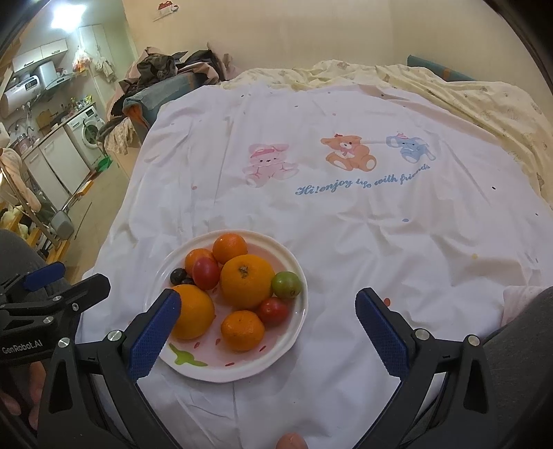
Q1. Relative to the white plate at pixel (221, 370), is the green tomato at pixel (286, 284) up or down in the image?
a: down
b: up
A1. b

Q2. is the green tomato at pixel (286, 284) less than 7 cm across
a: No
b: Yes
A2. b

